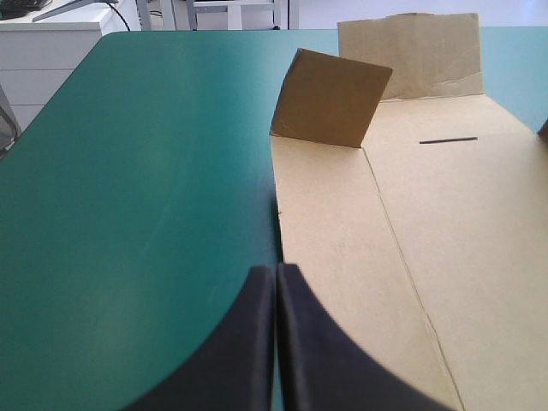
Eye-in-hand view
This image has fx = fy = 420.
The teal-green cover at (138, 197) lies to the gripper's left.
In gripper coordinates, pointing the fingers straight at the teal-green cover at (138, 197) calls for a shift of 123 millimeters to the left and 81 millimeters down.
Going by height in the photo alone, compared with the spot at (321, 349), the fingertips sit higher.
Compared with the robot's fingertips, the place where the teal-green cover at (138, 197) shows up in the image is higher.
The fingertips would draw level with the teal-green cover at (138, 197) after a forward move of 269 millimeters.
